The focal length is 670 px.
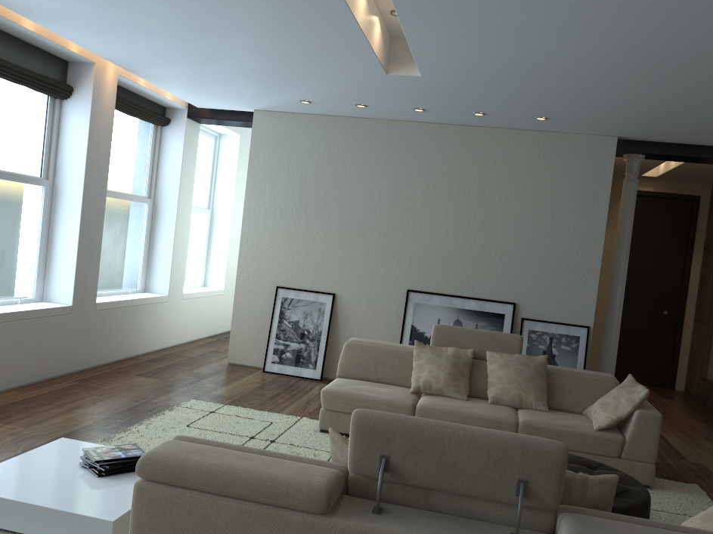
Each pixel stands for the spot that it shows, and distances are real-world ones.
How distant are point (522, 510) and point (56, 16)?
4694 millimetres

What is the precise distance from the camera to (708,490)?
5.13 m

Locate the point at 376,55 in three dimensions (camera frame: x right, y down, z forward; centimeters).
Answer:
(15, -160, 508)

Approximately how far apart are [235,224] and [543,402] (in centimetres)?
611

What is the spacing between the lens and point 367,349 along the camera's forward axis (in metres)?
5.97

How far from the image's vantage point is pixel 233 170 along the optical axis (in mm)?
10049

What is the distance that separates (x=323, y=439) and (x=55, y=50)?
4.18 meters

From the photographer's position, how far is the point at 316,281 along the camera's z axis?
768cm

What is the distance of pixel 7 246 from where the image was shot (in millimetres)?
5948

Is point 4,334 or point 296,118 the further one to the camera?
point 296,118

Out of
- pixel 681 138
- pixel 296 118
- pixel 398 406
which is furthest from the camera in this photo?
pixel 296 118

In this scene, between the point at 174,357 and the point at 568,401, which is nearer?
the point at 568,401

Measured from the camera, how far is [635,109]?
19.1 feet

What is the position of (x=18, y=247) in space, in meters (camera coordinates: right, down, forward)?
(-3.08, -0.18, 6.09)

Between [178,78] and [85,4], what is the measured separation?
2.01 meters

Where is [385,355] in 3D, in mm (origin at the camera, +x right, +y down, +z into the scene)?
(260, 781, 5912)

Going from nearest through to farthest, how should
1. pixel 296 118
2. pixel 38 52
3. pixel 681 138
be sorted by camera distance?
pixel 38 52 < pixel 681 138 < pixel 296 118

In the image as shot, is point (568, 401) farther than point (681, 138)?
No

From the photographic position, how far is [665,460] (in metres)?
5.85

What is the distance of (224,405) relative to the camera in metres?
5.89

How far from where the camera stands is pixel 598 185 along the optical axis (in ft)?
23.2

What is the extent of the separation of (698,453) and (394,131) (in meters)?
4.44

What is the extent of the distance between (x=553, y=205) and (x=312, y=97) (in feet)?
9.10
